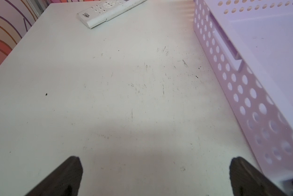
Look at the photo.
The gripper needs to line up with the remote at 112,6; what side-to-side move does that take?
A. 3.4 inches right
B. 3.4 inches left

B

in gripper frame, up/down to the remote at 112,6?
A. 2.5 inches up
B. 2.5 inches down

A

How far must I push the gripper forward so the fingertips line up with the remote at 112,6?
A. 47.7 inches
B. 23.7 inches
C. 5.8 inches
D. 11.8 inches

D

